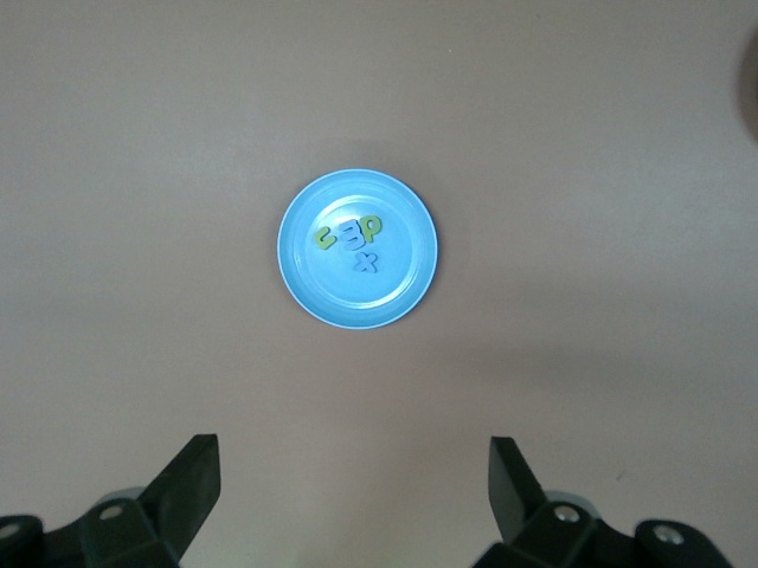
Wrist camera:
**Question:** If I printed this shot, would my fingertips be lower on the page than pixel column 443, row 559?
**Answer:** No

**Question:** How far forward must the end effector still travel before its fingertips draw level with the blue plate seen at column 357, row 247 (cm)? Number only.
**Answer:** 42.9

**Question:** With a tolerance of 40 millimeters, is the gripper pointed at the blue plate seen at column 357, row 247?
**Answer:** No

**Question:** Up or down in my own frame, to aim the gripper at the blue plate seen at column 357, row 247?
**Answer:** up

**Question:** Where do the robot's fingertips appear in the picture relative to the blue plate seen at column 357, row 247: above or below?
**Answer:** Below

